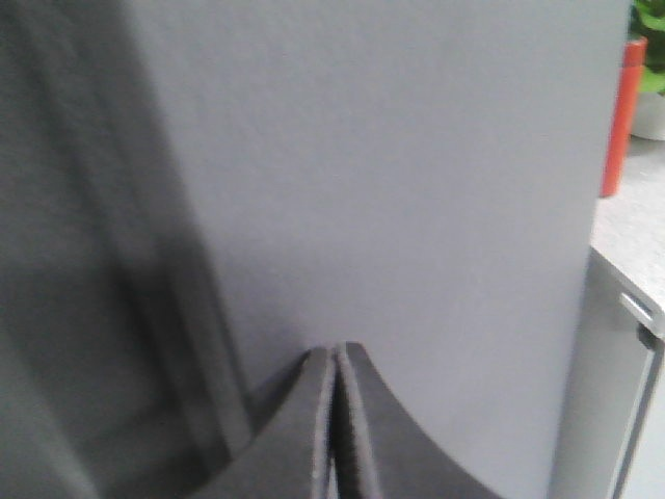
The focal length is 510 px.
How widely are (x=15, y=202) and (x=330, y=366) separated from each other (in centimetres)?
6.1

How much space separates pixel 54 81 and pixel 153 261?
32mm

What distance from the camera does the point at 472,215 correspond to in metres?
0.149

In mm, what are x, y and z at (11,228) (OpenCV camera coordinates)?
(-50, -2, 79)

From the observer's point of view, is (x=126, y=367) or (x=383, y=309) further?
(x=383, y=309)

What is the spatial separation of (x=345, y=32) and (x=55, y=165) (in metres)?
0.056

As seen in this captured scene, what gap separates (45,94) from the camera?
74 mm

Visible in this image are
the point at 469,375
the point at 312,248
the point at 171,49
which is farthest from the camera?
the point at 469,375

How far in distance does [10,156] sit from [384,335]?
0.304 ft

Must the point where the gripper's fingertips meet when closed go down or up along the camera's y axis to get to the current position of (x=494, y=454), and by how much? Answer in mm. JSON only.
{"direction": "down", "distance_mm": 61}

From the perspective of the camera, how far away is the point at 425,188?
0.422 ft

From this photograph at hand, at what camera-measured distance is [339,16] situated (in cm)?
9.5

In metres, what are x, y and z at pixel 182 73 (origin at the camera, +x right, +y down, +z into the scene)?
(-0.023, -0.025, 0.077)

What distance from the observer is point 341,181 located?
10.7 centimetres

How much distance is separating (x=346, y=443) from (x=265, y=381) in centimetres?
2.4

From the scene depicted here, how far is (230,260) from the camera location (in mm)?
93

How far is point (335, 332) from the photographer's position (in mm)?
119

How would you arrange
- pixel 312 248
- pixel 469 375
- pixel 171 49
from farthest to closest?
pixel 469 375, pixel 312 248, pixel 171 49

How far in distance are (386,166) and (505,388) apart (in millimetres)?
133

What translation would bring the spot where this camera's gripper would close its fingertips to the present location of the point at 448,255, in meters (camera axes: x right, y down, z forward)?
(0.031, -0.027, 0.028)

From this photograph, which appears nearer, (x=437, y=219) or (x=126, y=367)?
(x=126, y=367)

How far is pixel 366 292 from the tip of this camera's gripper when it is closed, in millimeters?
21

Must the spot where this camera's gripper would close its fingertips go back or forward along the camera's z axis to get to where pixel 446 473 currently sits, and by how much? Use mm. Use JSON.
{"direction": "back", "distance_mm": 50}

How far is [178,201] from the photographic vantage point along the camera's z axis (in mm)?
83

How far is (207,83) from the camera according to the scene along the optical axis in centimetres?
8.0

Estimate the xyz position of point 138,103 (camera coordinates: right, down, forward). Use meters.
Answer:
(-0.029, -0.020, 0.076)

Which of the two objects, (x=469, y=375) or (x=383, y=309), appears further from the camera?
(x=469, y=375)
